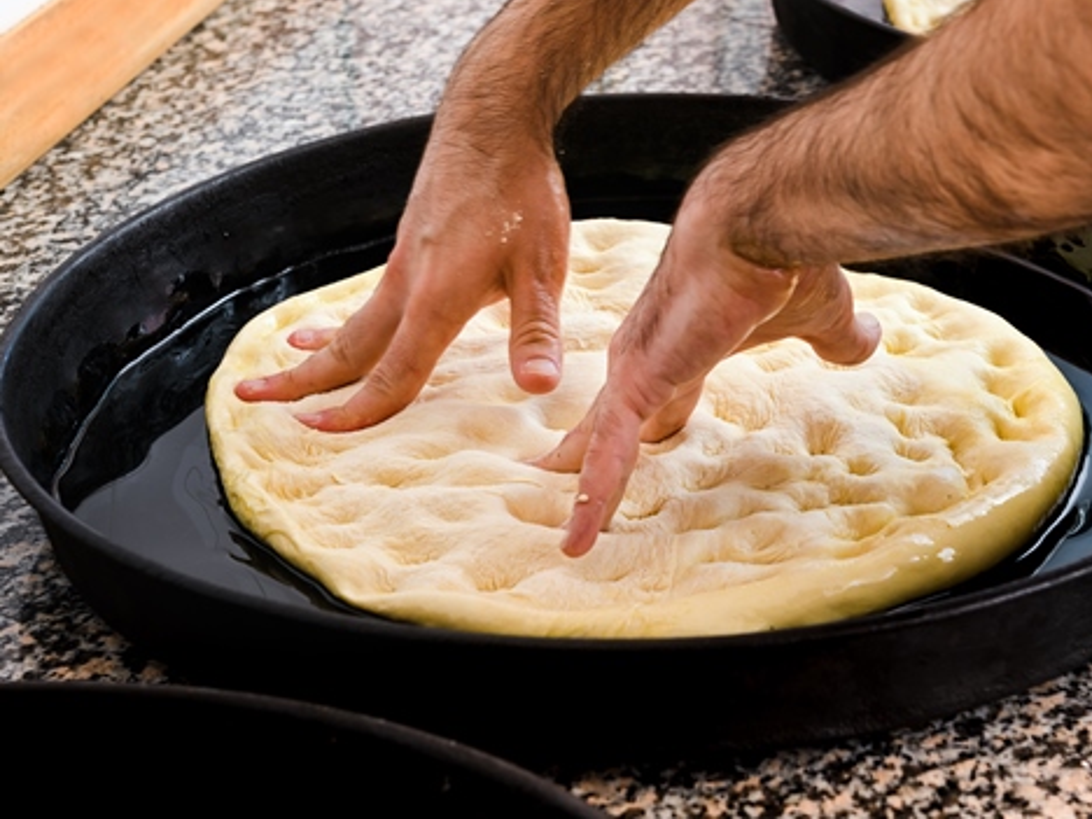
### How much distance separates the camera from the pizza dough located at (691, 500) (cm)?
102.0

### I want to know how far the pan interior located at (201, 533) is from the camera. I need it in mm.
1029

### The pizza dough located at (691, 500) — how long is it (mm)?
339

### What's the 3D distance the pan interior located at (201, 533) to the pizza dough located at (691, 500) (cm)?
19.4

